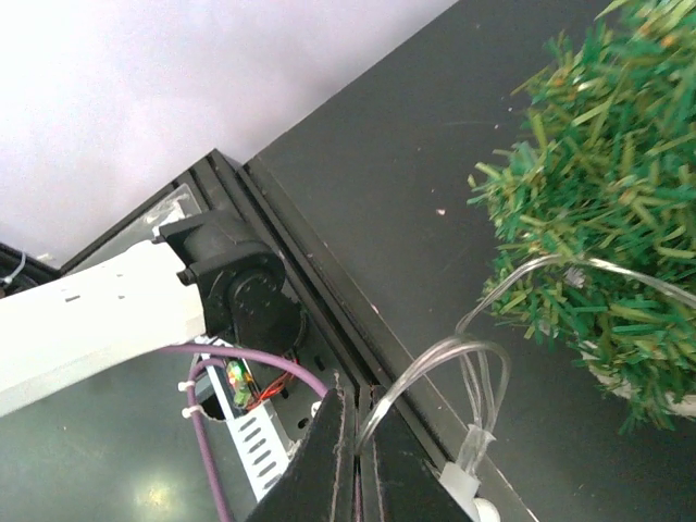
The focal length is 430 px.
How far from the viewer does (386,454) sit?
65 mm

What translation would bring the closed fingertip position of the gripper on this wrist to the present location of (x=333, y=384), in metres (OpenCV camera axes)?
(-0.012, 0.071, 0.267)

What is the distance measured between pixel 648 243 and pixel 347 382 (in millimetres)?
273

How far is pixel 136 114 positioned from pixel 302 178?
219 mm

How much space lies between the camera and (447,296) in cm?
37.2

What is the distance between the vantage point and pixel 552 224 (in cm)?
13.9

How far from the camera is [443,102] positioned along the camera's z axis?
1.583ft

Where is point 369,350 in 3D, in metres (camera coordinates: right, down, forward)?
(0.023, 0.079, 0.380)

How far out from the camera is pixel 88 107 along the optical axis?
19.04 inches

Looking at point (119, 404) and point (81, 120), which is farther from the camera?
point (81, 120)

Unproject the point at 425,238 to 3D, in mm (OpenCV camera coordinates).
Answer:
(78, -23, 407)

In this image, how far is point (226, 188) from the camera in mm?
551

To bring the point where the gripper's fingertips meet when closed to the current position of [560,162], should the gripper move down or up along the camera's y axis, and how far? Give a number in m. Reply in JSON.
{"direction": "up", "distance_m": 0.065}

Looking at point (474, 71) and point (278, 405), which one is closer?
point (278, 405)

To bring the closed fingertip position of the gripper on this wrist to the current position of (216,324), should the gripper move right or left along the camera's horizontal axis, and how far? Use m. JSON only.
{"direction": "left", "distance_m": 0.092}

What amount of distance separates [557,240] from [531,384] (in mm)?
214

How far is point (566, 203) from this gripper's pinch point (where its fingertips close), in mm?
96

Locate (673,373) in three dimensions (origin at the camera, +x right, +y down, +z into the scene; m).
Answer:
(0.104, 0.035, 0.133)

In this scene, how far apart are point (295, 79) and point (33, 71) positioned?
0.30m

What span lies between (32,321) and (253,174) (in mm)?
363

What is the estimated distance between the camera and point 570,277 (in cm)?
15.9

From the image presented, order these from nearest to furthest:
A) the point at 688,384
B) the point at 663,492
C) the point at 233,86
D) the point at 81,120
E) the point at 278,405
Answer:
1. the point at 688,384
2. the point at 663,492
3. the point at 278,405
4. the point at 81,120
5. the point at 233,86

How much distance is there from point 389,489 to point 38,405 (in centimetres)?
57.8

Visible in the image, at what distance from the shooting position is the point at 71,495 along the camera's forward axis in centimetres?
41.3

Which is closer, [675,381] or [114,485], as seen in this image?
[675,381]

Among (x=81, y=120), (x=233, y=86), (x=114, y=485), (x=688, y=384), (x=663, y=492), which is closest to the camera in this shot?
(x=688, y=384)

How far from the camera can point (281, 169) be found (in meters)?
0.53
